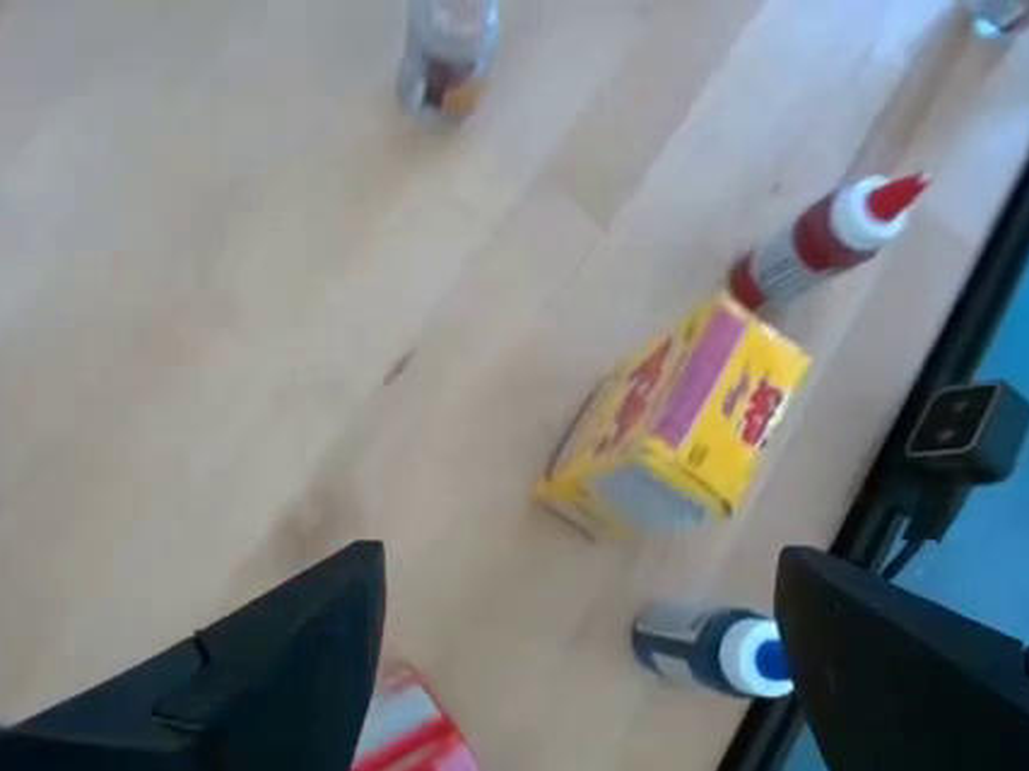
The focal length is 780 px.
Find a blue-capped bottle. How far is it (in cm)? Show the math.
Position in the image: (709, 646)
Edge pixels: (708, 688), (717, 607)
Apparent size = √((717 - 708)² + (688 - 607)²) = 81 px
Real size ≈ 3.1 cm
Distance from the camera = focal length × real size / apparent size = 780 × 3.1 / 81 = 29.9 cm
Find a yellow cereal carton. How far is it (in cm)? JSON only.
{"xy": [656, 458], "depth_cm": 25.5}
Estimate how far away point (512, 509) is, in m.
0.368
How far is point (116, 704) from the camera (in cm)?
6.2
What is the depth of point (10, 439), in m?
0.322
